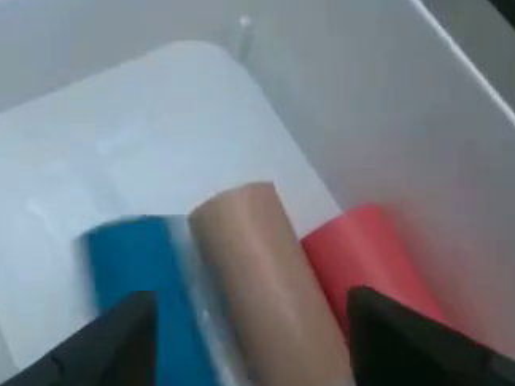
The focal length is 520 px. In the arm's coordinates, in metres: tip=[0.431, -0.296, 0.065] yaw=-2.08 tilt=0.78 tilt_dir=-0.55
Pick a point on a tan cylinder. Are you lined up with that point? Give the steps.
Tan cylinder: pixel (264, 308)
Where the gripper would land, going straight down: (224, 359)
Error right in the picture ≈ 0.009 m
Error up in the picture ≈ 0.009 m
Picture right, in the arm's axes = (cos(yaw), sin(yaw)) = (cos(-2.08), sin(-2.08)) = (-0.487, -0.873)
Picture up, in the arm's axes = (-sin(yaw), cos(yaw)) = (0.873, -0.487)
Move = error right × picture right + error up × picture up = 0.009 × (-0.487, -0.873) + 0.009 × (0.873, -0.487) = (0.003, -0.012) m
Target = tip + move = (0.431, -0.296) + (0.003, -0.012) = (0.434, -0.308) m
Length of the move = √(0.003² + (-0.012)²) = 0.012 m
Lined up (within 0.02 m)? 0.012 < 0.02, so yes
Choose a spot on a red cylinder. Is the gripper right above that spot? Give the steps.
Red cylinder: pixel (375, 259)
Where the gripper would land, going straight down: (224, 359)
Error right in the picture ≈ 0.042 m
Error up in the picture ≈ 0.023 m
Picture right, in the arm's axes = (cos(yaw), sin(yaw)) = (cos(-2.08), sin(-2.08)) = (-0.487, -0.873)
Picture up, in the arm's axes = (-sin(yaw), cos(yaw)) = (0.873, -0.487)
Move = error right × picture right + error up × picture up = 0.042 × (-0.487, -0.873) + 0.023 × (0.873, -0.487) = (0.000, -0.048) m
Target = tip + move = (0.431, -0.296) + (0.000, -0.048) = (0.431, -0.344) m
Length of the move = √(0.000² + (-0.048)²) = 0.048 m
Lined up (within 0.02 m)? 0.048 ≥ 0.02, so no
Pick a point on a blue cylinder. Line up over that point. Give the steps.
Blue cylinder: pixel (178, 351)
Where the gripper would land, going straight down: (224, 359)
Error right in the picture ≈ -0.015 m
Error up in the picture ≈ -0.002 m
Picture right, in the arm's axes = (cos(yaw), sin(yaw)) = (cos(-2.08), sin(-2.08)) = (-0.487, -0.873)
Picture up, in the arm's axes = (-sin(yaw), cos(yaw)) = (0.873, -0.487)
Move = error right × picture right + error up × picture up = -0.015 × (-0.487, -0.873) + (-0.002) × (0.873, -0.487) = (0.006, 0.014) m
Target = tip + move = (0.431, -0.296) + (0.006, 0.014) = (0.437, -0.282) m
Length of the move = √(0.006² + 0.014²) = 0.015 m
Lined up before the move (within 0.02 m)? 0.015 < 0.02, so yes
